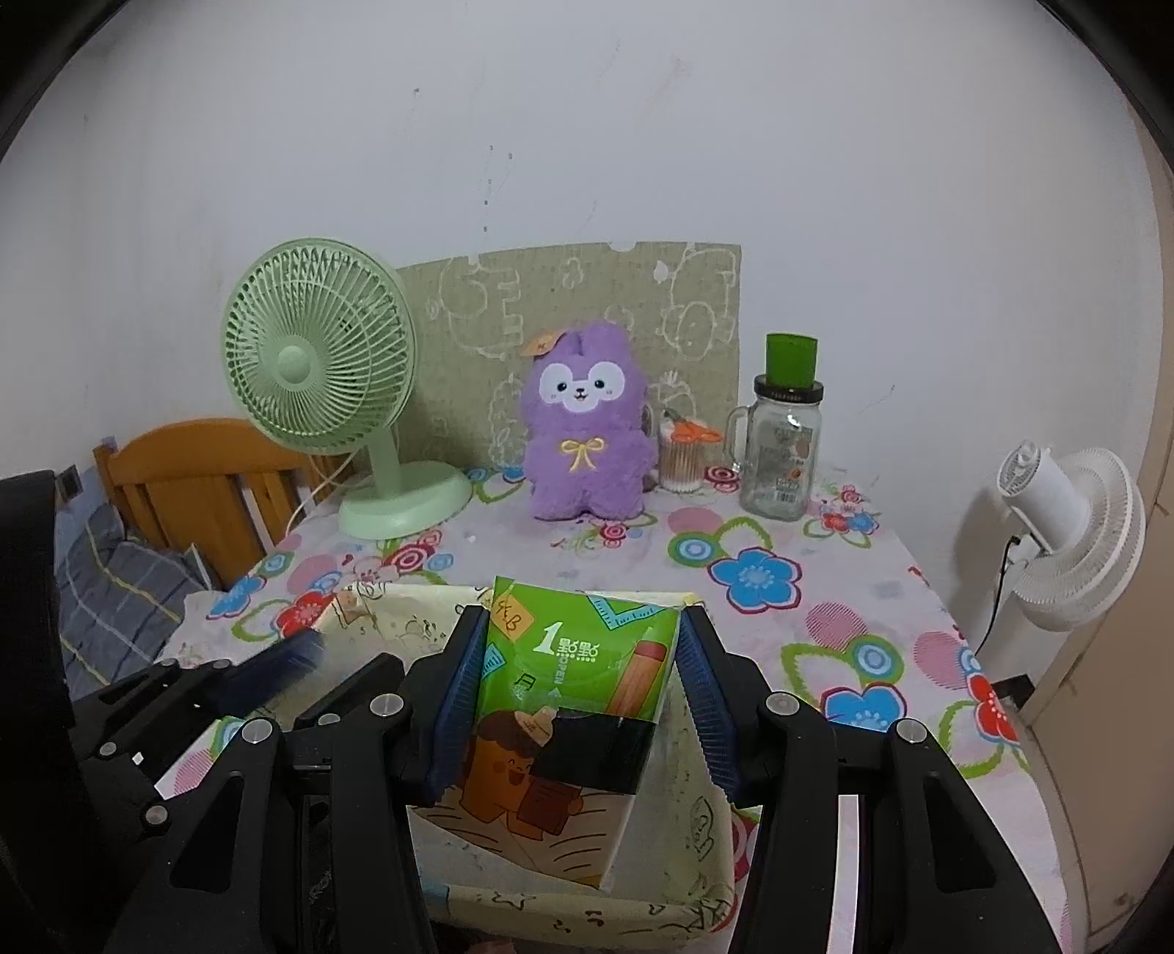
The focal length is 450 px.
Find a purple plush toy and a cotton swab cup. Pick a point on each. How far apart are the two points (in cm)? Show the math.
Purple plush toy: pixel (582, 425), depth ≈ 44.7 cm
Cotton swab cup: pixel (682, 456), depth ≈ 49.1 cm
Gap across the image ≈ 11.2 cm
Depth gap = 49.1 - 44.7 = 4.4 cm
Straight-line distance = sqrt(gap across the image^2 + depth gap^2) = sqrt(11.2^2 + 4.4^2) = 12.0 cm
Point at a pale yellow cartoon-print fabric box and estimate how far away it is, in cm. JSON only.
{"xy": [382, 609], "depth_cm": 23.2}
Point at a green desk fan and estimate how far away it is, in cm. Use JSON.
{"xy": [330, 374], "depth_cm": 33.9}
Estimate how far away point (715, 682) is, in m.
0.085
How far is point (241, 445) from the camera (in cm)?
60.2
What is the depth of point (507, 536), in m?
0.456
